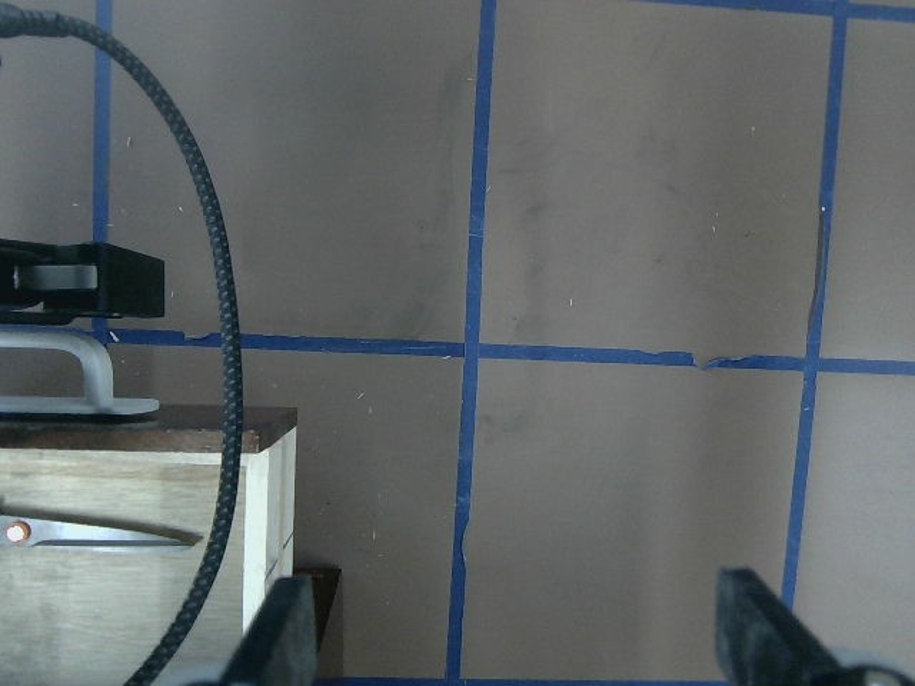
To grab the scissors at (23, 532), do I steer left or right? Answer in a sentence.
Horizontally, the scissors at (23, 532) is offset from the gripper to the left.
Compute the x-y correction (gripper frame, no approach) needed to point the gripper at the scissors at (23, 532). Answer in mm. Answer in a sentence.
The sideways and vertical offset from the gripper's axis to the scissors at (23, 532) is 225 mm to the left and 49 mm down.
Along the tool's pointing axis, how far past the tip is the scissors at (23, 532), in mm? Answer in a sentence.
Depth-wise, along the approach, the scissors at (23, 532) lies in front of the fingers by 153 mm.
